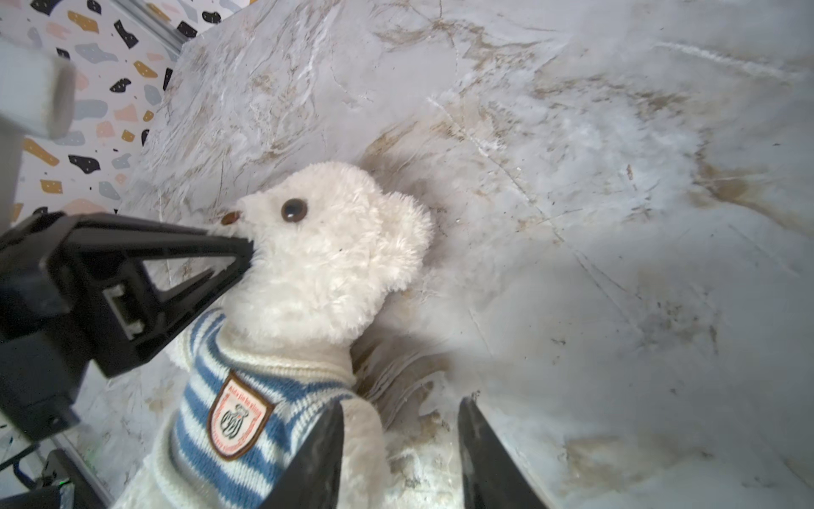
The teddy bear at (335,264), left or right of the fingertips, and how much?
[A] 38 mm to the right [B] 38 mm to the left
B
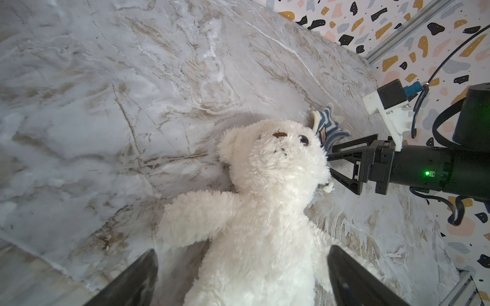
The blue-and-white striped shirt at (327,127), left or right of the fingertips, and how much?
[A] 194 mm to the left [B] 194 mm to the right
B
